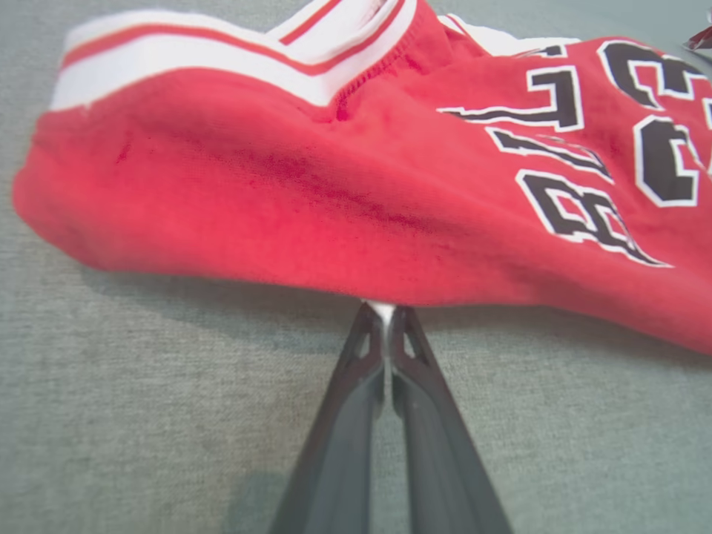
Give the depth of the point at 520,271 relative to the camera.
10.3 cm
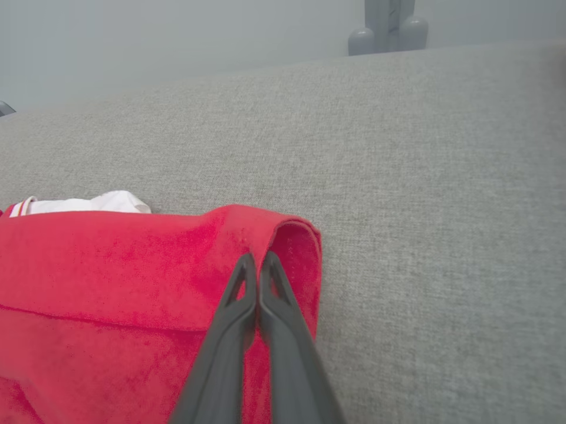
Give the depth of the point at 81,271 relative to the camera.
13.0 cm
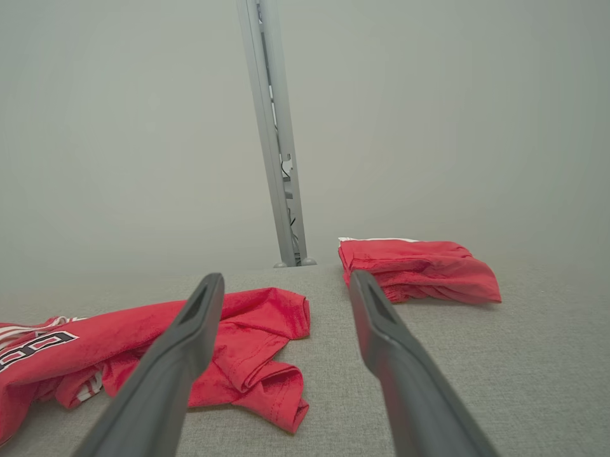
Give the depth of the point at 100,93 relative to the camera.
67.0 cm
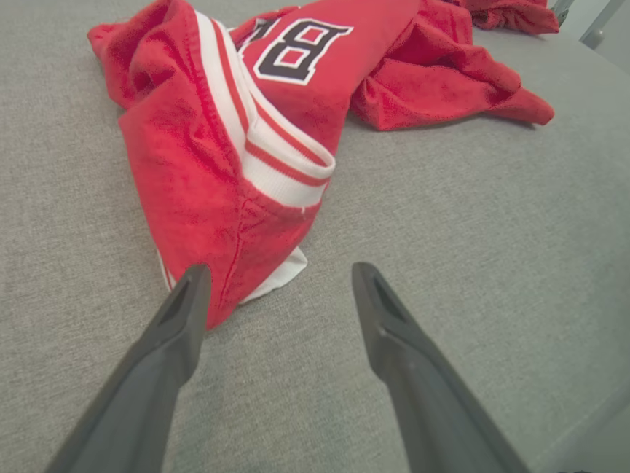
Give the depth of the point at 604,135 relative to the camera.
33.3 cm
